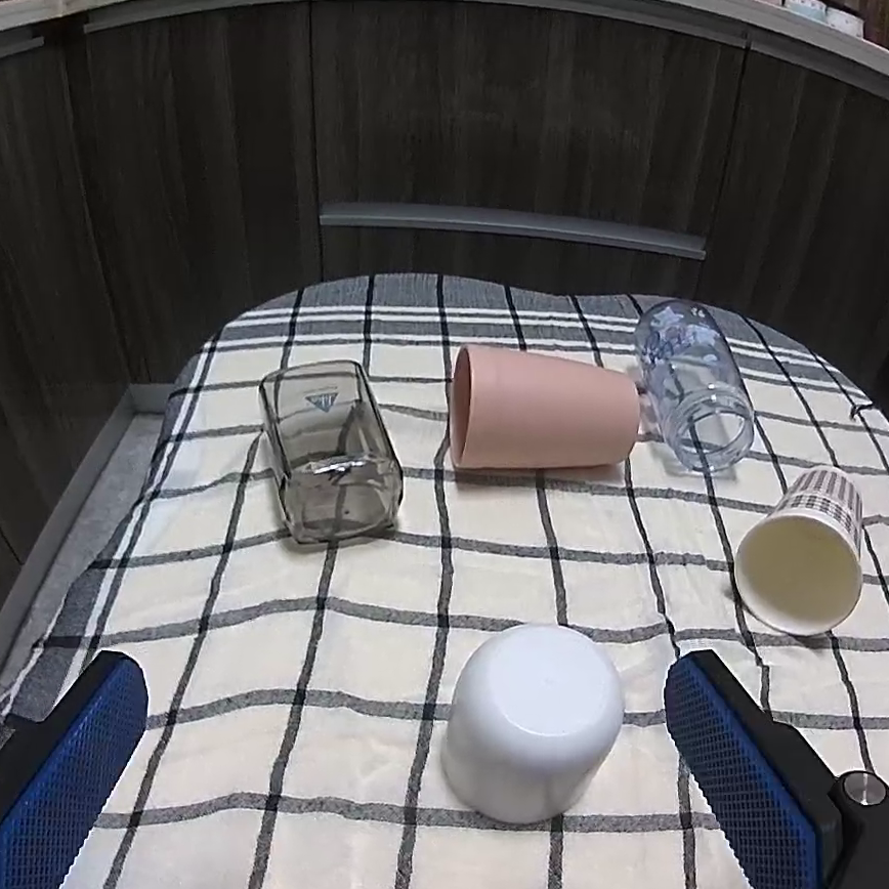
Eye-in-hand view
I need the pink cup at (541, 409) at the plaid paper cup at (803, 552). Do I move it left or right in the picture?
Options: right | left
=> right
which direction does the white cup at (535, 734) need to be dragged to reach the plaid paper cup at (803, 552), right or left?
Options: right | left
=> right
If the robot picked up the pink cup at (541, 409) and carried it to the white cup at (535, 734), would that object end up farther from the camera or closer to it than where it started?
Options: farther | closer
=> closer
